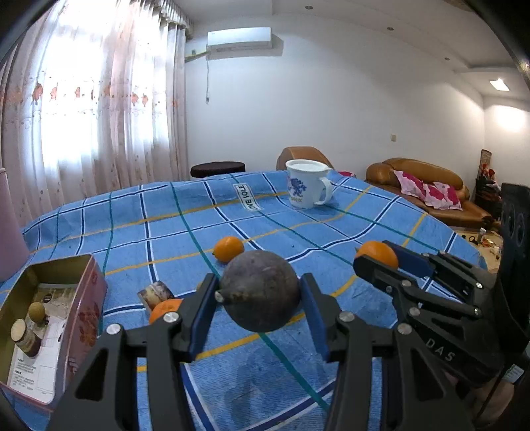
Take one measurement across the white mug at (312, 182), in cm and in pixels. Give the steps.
Physical size ≈ 9.7 cm
Opposite edges: (287, 185), (330, 180)
Size in the image = √((330 - 287)² + (185 - 180)²) = 43 px
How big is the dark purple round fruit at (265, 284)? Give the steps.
Physical size ≈ 4.5 cm
Opposite edges: (231, 319), (288, 262)
Size in the image = √((288 - 231)² + (319 - 262)²) = 81 px
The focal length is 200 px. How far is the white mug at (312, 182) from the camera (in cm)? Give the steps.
Distance = focal length × physical size / size in the image = 200 × 9.7 / 43 = 45.1 cm
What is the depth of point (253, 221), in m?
0.380
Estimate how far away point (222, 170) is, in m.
2.000
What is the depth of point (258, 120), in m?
2.261
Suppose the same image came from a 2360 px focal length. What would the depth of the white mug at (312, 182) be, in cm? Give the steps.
Distance = focal length × physical size / size in the image = 2360 × 9.7 / 43 = 532.4 cm
